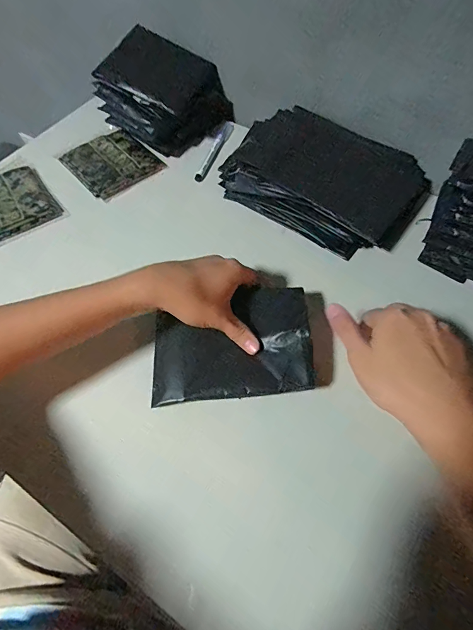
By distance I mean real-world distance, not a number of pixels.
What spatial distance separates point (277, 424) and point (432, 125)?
455 mm

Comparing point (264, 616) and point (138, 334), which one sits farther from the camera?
point (138, 334)

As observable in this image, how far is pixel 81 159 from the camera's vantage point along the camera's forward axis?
1.852 feet

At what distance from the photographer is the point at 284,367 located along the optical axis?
1.207 feet

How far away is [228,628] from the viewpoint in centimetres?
28.5

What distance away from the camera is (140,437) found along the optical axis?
1.184 feet

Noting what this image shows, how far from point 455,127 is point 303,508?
1.681 feet

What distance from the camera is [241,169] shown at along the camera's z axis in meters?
0.49

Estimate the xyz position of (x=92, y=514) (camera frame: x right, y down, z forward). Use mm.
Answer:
(-131, 181, 324)

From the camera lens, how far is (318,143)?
0.54 meters

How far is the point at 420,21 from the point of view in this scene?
43.9 cm

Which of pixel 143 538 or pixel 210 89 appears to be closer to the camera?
pixel 143 538

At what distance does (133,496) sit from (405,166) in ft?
1.78

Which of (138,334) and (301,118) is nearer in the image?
(138,334)

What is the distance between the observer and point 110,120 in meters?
0.59

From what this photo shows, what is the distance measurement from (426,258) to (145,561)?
0.46 m

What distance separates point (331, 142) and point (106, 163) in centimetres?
35.0

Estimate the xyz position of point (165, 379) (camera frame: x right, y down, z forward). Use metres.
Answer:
(-0.076, 0.069, 0.381)

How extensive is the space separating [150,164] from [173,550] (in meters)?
0.52

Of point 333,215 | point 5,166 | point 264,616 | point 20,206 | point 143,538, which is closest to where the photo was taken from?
point 264,616

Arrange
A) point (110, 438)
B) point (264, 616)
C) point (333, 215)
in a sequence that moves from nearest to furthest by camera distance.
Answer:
point (264, 616) < point (110, 438) < point (333, 215)

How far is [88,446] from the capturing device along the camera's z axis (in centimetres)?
34.7

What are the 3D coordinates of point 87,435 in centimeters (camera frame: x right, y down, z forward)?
(-14.6, 11.9, 35.1)
